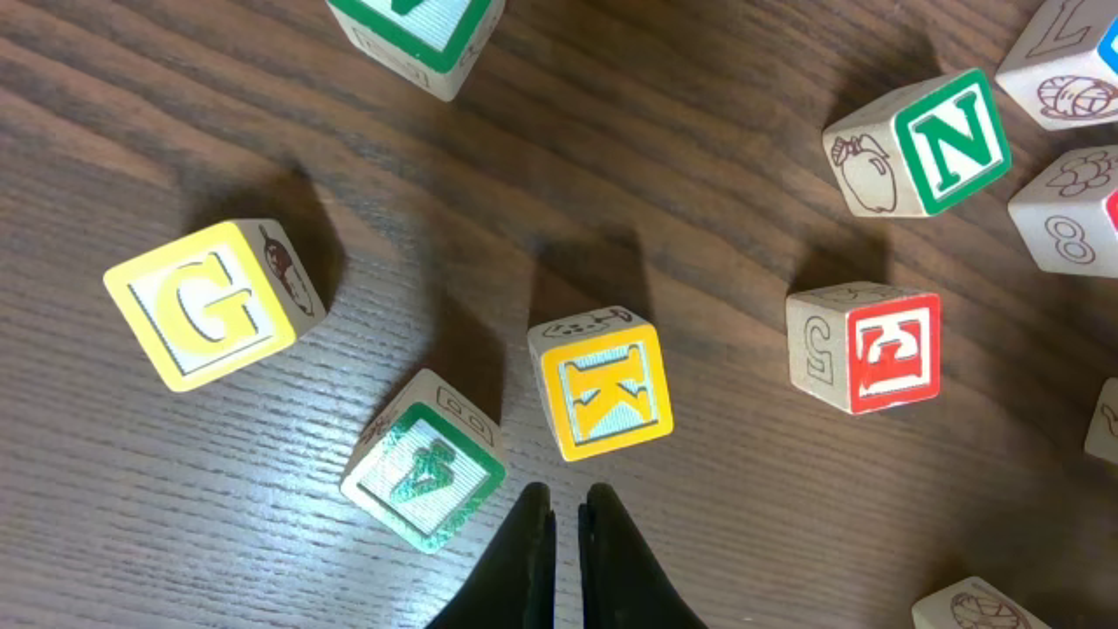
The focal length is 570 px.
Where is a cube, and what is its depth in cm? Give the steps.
Pixel: (596, 348)
Endpoints: (542, 397), (662, 365)
Apparent span = sqrt((662 - 542)^2 + (397 - 365)^2) = 124 px
Physical span: about 3.1 cm
Depth = focal length * physical span / apparent span = 570 * 3.1 / 124 = 14.2 cm
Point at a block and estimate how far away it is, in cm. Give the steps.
Pixel: (215, 297)
Endpoints: (188, 236), (244, 363)
Apparent span = sqrt((244 - 188)^2 + (363 - 236)^2) = 139 px
Physical span: about 3.0 cm
Depth = focal length * physical span / apparent span = 570 * 3.0 / 139 = 12.3 cm
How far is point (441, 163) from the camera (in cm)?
15.5
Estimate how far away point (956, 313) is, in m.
0.192
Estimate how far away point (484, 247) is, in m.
0.161
